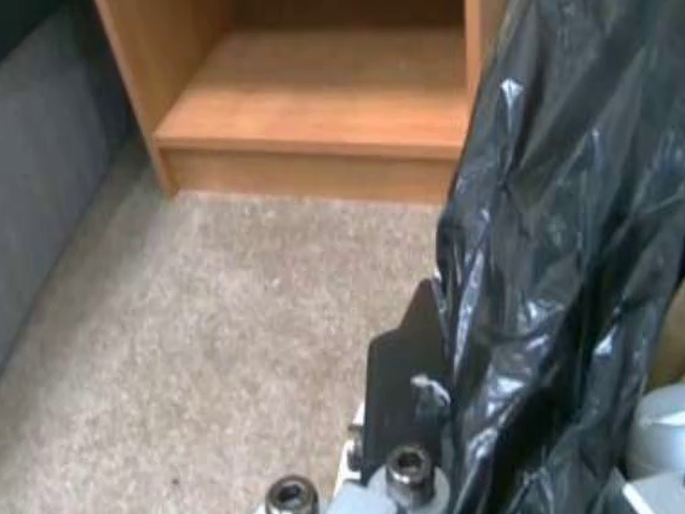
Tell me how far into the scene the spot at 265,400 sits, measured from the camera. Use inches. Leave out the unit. 21.2
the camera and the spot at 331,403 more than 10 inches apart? Yes.
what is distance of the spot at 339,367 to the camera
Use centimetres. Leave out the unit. 54.8
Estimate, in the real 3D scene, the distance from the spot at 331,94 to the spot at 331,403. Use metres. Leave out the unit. 0.301
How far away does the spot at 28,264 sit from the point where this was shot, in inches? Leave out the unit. 25.8
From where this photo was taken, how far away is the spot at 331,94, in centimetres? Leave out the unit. 70.7
